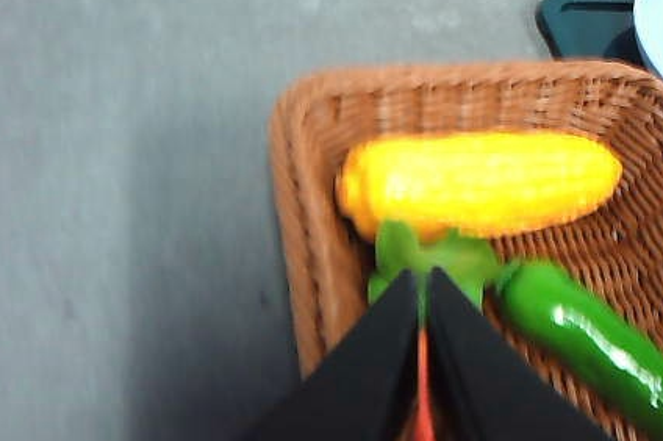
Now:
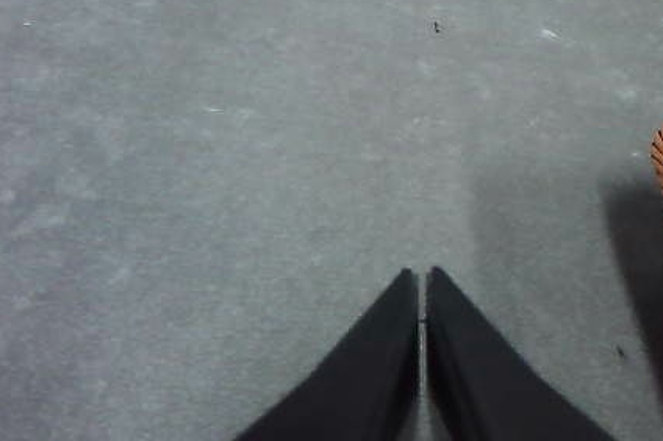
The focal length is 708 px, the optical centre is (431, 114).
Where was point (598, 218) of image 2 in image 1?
[261, 159]
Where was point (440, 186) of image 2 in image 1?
[97, 154]
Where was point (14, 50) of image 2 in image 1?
out of view
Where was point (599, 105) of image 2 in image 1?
[280, 22]
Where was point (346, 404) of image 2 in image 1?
on the gripper
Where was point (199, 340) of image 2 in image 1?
out of view
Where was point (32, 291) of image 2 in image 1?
out of view
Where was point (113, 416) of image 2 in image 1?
out of view
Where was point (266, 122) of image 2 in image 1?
out of view
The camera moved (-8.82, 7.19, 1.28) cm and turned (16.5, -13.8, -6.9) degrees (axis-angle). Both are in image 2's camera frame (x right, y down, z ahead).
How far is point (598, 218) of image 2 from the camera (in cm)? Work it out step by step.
Same point in image 1: (261, 159)
Lens distortion: small
Corrected for the turn = (261, 159) rotated by (-16.5, 13.8, 6.9) degrees = (414, 358)
Shift in x = 414 - 598 = -184 px
Pixels from centre = 414 - 431 = -17 px
Depth = (focal length × move right - pixels from centre × move ahead) / shift = (708 × (-8.82) - (-17) × 1.28) / (-184) = (-6244.56 - (-21.76)) / (-184) = -6222.8 / (-184) = 33.8 cm
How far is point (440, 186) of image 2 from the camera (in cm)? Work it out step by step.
Same point in image 1: (97, 154)
Lens distortion: small
Corrected for the turn = (97, 154) rotated by (-16.5, 13.8, 6.9) degrees = (263, 326)
Shift in x = 263 - 440 = -177 px
Pixels from centre = 263 - 431 = -168 px
Depth = (focal length × move right - pixels from centre × move ahead) / shift = (708 × (-8.82) - (-168) × 1.28) / (-177) = (-6244.56 - (-215.04)) / (-177) = -6029.52 / (-177) = 34.1 cm
